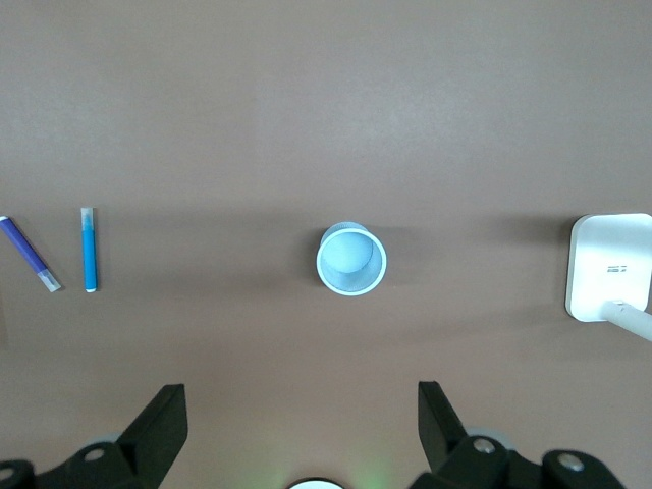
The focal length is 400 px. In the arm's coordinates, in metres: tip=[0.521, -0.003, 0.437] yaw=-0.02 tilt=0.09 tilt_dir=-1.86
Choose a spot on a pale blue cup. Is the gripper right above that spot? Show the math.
Pale blue cup: at (351, 257)
Where the gripper would land: (325, 225)
Gap right in the image ≈ 0.040 m
Gap up in the image ≈ -0.047 m
Image right, in the arm's axes = (cos(yaw), sin(yaw)) = (cos(-0.02), sin(-0.02)) = (1.000, -0.020)
Image up, in the arm's axes = (-sin(yaw), cos(yaw)) = (0.020, 1.000)
Move = gap right · image right + gap up · image up = 0.040 · (1.000, -0.020) + (-0.047) · (0.020, 1.000) = (0.039, -0.048) m
New position = tip + move = (0.521, -0.003) + (0.039, -0.048) = (0.560, -0.051) m
Distance to move = √(0.039² + (-0.048)²) = 0.062 m
Lined up (within 0.02 m)? 0.062 ≥ 0.02, so no
